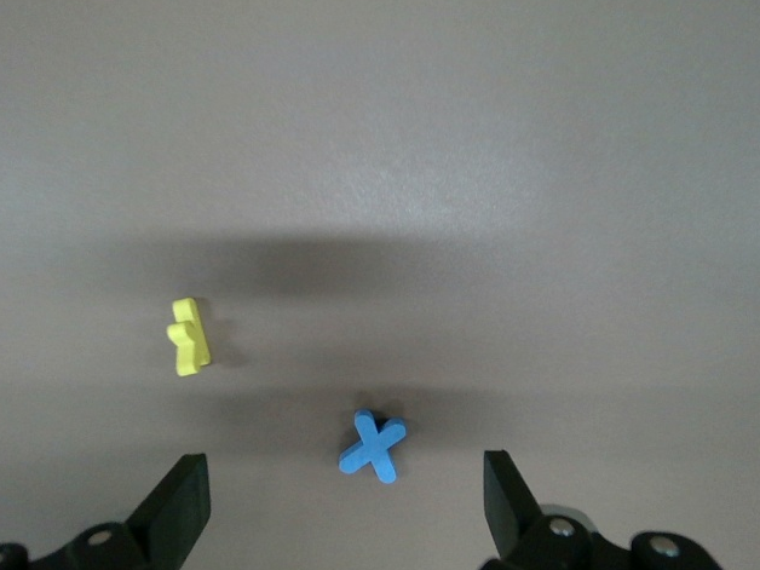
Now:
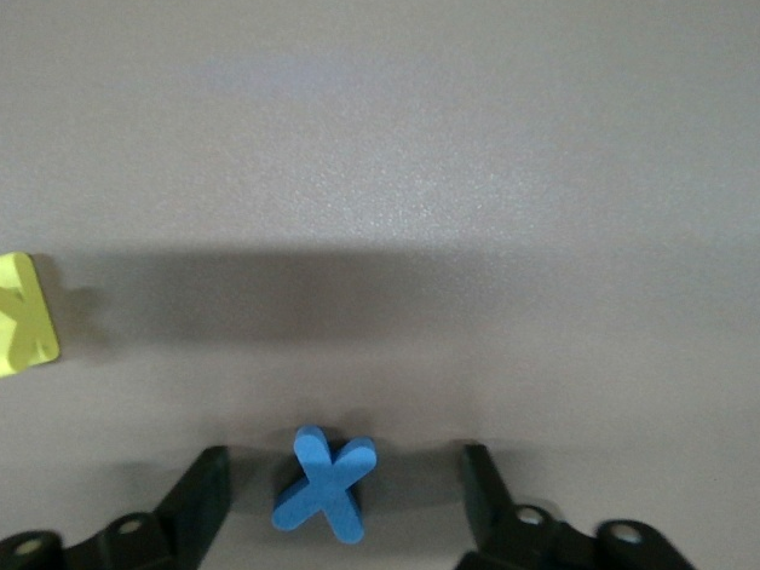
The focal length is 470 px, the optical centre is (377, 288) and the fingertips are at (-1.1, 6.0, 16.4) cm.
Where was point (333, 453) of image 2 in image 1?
[379, 426]
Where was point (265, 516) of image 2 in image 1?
[334, 463]
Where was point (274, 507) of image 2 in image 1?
[340, 459]
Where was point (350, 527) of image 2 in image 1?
[388, 472]
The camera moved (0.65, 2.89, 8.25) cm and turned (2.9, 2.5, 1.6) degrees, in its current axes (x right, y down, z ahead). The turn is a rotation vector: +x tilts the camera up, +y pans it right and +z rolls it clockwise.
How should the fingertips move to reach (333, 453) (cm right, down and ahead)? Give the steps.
Same point in image 1: (379, 426)
Lens distortion: small
With the camera's turn undone = (379, 426) rotated by (-2.9, -2.5, -1.6) degrees = (363, 453)
Parallax in x = 363 - 333 = 30 px
Pixels from centre = 363 - 377 = -14 px
Depth = (focal length * move right - pixels from centre * move ahead) / parallax = (470 * 0.65 - (-14) * 8.25) / 30 = (305.5 - (-115.5)) / 30 = 421 / 30 = 14.0 cm
Right of the camera = (x - centre x) * depth / focal length = (333 - 377) * 14.0 / 470 = -1.3 cm
Down from the camera = (y - centre y) * depth / focal length = (453 - 288) * 14.0 / 470 = 4.9 cm
Offset = (right, down, depth) - fingertips = (-1.3, 4.9, 14.0) - (-1.1, 6.0, 16.4) = (-0.2, -1.1, -2.4) cm
Between the fingers? maybe
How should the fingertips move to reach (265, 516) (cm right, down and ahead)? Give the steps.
Same point in image 1: (334, 463)
Lens distortion: small
With the camera's turn undone = (334, 463) rotated by (-2.9, -2.5, -1.6) degrees = (317, 493)
Parallax in x = 317 - 265 = 52 px
Pixels from centre = 317 - 377 = -60 px
Depth = (focal length * move right - pixels from centre * move ahead) / parallax = (470 * 0.65 - (-60) * 8.25) / 52 = (305.5 - (-495)) / 52 = 800.5 / 52 = 15.4 cm
Right of the camera = (x - centre x) * depth / focal length = (265 - 377) * 15.4 / 470 = -3.7 cm
Down from the camera = (y - centre y) * depth / focal length = (516 - 288) * 15.4 / 470 = 7.5 cm
Offset = (right, down, depth) - fingertips = (-3.7, 7.5, 15.4) - (-1.1, 6.0, 16.4) = (-2.6, 1.5, -1.0) cm
Between the fingers? maybe
